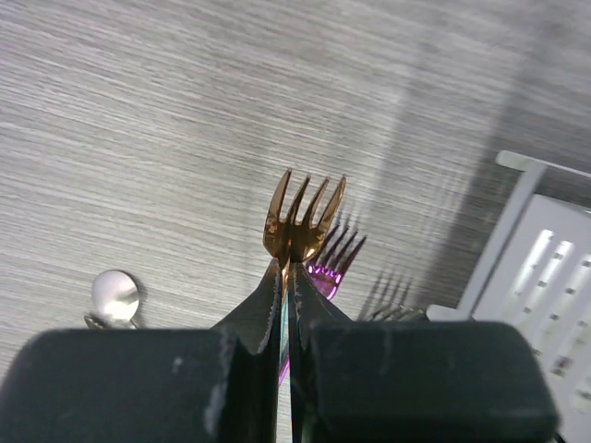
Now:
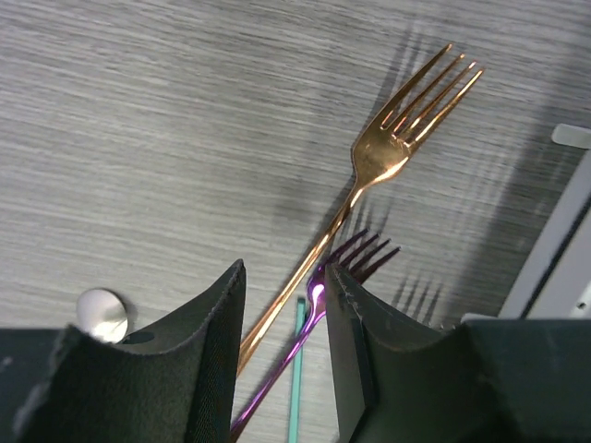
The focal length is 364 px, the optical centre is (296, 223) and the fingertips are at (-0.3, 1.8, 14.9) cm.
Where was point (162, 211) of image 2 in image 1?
[181, 203]
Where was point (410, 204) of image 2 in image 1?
[388, 207]
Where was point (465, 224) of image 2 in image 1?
[432, 227]
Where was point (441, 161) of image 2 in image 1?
[413, 173]
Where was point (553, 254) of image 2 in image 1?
[497, 255]
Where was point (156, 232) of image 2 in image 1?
[174, 220]
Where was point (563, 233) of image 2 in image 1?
[504, 238]
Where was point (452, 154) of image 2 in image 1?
[422, 169]
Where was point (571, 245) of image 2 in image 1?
[508, 248]
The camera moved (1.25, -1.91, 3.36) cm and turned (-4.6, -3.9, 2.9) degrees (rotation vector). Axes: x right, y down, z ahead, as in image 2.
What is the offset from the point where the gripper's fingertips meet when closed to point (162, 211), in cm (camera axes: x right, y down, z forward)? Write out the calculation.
Same point in image 1: (181, 203)
Lens distortion: small
With the camera's turn undone = (181, 203) rotated by (4.6, 3.9, -2.9) degrees = (205, 179)
Shift in x = 205 - 162 = 43 px
Pixels from centre = 205 - 296 = -91 px
Depth = (focal length * move right - pixels from centre * move ahead) / shift = (364 * 1.25 - (-91) * 3.36) / 43 = (455 - (-305.76)) / 43 = 760.76 / 43 = 17.7 cm
Right of the camera = (x - centre x) * depth / focal length = (162 - 296) * 17.7 / 364 = -6.5 cm
Down from the camera = (y - centre y) * depth / focal length = (211 - 223) * 17.7 / 364 = -0.6 cm
Offset = (right, down, depth) - fingertips = (-6.5, -0.6, 17.7) - (-0.3, 1.8, 14.9) = (-6.2, -2.4, 2.8) cm
Between the fingers? no
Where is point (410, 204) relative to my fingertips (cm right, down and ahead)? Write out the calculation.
Same point in image 1: (388, 207)
Lens distortion: small
With the camera's turn undone = (388, 207) rotated by (4.6, 3.9, -2.9) degrees = (414, 172)
Shift in y = 172 - 204 = -32 px
Pixels from centre = 172 - 223 = -51 px
Depth = (focal length * move down - pixels from centre * move ahead) / shift = (364 * (-1.91) - (-51) * 3.36) / (-32) = (-695.24 - (-171.36)) / (-32) = -523.88 / (-32) = 16.4 cm
Right of the camera = (x - centre x) * depth / focal length = (410 - 296) * 16.4 / 364 = 5.1 cm
Down from the camera = (y - centre y) * depth / focal length = (204 - 223) * 16.4 / 364 = -0.9 cm
Offset = (right, down, depth) - fingertips = (5.1, -0.9, 16.4) - (-0.3, 1.8, 14.9) = (5.4, -2.7, 1.5) cm
Between the fingers? no
